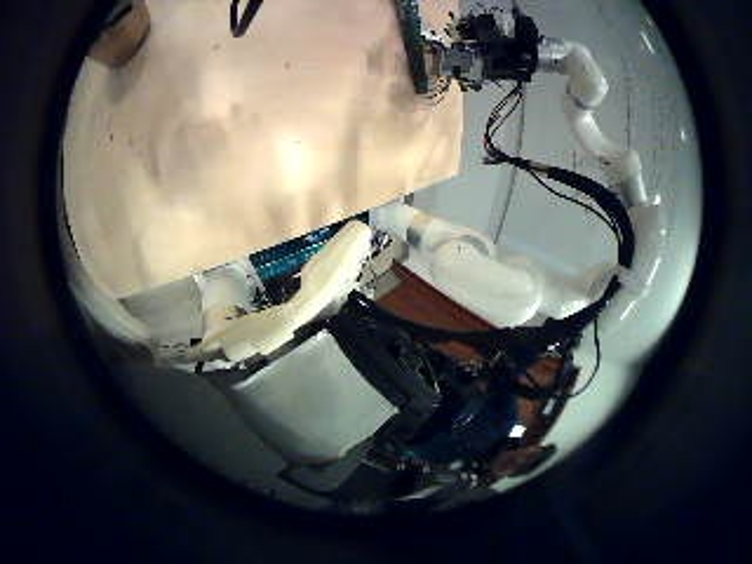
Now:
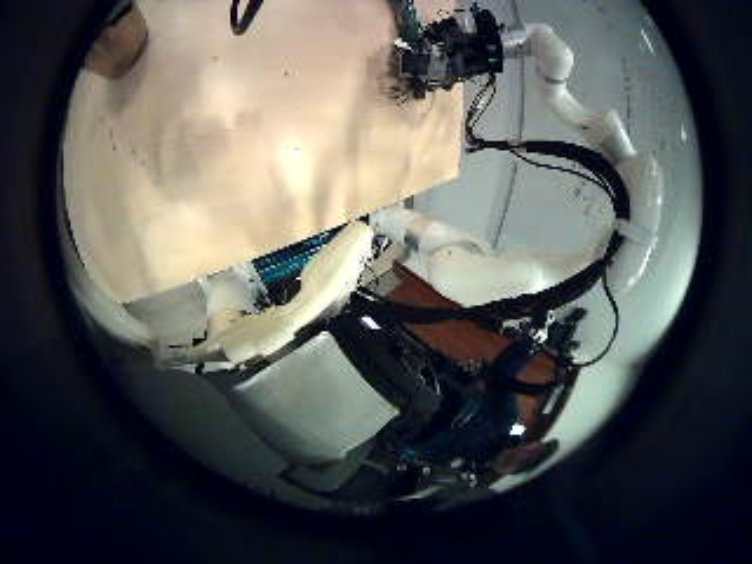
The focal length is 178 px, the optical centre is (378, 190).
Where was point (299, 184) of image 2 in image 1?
[299, 180]
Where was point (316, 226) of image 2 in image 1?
[315, 223]
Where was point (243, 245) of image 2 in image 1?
[240, 241]
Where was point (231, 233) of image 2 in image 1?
[229, 229]
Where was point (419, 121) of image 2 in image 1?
[421, 118]
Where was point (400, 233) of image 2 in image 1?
[401, 230]
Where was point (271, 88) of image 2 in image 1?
[271, 82]
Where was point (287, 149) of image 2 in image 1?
[287, 144]
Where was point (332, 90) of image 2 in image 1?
[333, 85]
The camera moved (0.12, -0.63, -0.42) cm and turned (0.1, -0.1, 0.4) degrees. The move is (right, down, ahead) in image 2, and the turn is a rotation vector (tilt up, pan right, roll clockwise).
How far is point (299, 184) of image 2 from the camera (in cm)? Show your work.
Match in image 1: (299, 180)
Lens distortion: small
With the camera's turn undone = (299, 180) rotated by (-0.1, 0.1, -0.4) degrees = (299, 181)
Parallax in y = 181 - 184 = -3 px, too small to triangulate
Depth by eye ≈ 31.1 cm
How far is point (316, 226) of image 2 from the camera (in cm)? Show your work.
Match in image 1: (315, 223)
Lens distortion: small
With the camera's turn undone = (315, 223) rotated by (-0.1, 0.1, -0.4) degrees = (316, 224)
Parallax in y = 224 - 226 = -2 px, too small to triangulate
Depth by eye ≈ 35.6 cm
